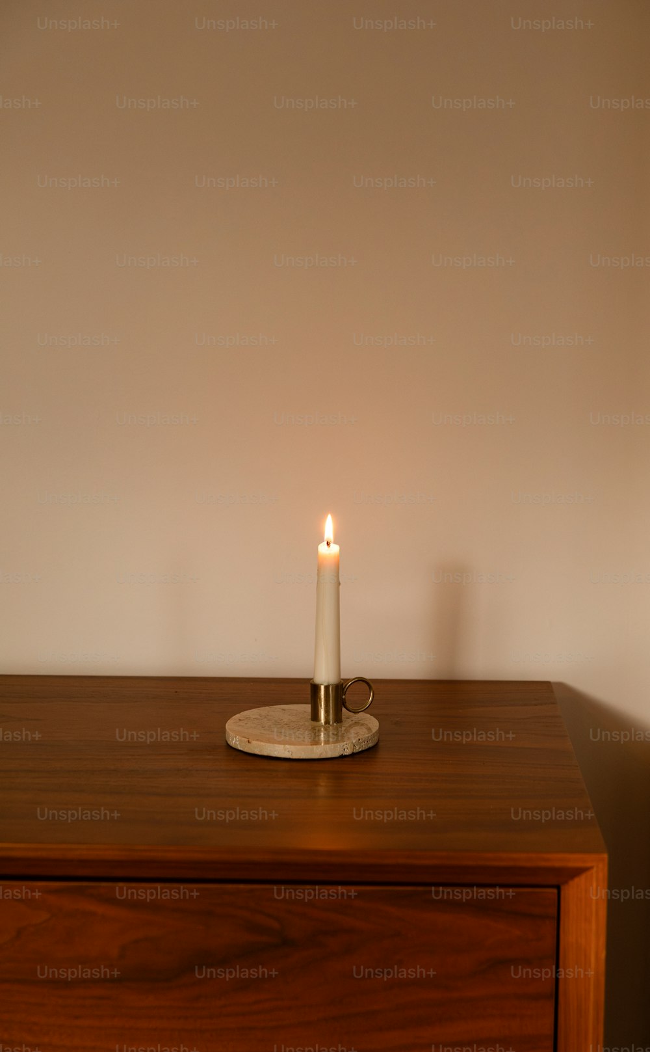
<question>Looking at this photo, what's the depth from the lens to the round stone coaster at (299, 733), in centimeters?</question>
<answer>~102.7 centimeters</answer>
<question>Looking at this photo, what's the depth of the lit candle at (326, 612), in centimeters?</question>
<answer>~102.6 centimeters</answer>
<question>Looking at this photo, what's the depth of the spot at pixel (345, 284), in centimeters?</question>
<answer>~128.3 centimeters</answer>
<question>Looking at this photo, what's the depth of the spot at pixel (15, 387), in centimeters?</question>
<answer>~131.5 centimeters</answer>
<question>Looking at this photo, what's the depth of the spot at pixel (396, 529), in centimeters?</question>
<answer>~129.6 centimeters</answer>
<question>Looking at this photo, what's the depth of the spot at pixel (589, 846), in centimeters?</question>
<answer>~83.6 centimeters</answer>
